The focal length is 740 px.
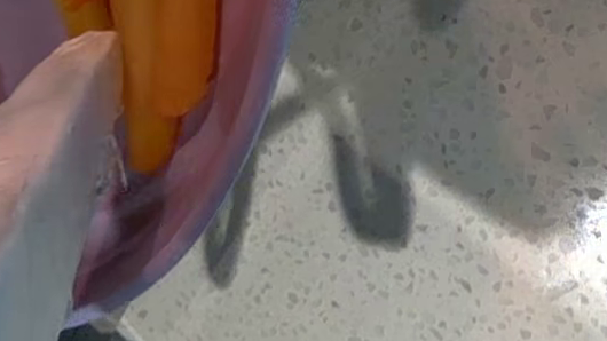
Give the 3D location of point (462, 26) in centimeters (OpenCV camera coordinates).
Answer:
(3.6, -3.4, 16.9)

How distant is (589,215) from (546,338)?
3.9 centimetres

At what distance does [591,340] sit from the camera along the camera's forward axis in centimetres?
19.0

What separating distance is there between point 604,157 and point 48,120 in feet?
0.402

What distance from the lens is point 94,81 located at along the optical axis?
11.2cm

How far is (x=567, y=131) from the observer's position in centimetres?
16.7

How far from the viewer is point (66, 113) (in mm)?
102

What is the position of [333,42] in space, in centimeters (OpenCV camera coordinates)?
(0.7, -3.3, 18.7)

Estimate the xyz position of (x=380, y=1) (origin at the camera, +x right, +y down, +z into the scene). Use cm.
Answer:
(1.8, -4.1, 17.5)

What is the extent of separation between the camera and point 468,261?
0.195m

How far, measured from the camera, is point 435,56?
6.89 inches

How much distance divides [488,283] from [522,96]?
2.11 inches

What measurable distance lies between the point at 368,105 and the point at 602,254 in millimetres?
67

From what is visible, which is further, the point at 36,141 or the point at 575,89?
the point at 575,89

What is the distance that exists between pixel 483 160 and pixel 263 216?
0.071m

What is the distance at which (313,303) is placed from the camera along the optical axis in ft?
0.744

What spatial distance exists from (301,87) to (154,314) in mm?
112

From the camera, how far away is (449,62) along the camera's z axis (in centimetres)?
17.4

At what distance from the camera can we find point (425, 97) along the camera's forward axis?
18.1 centimetres
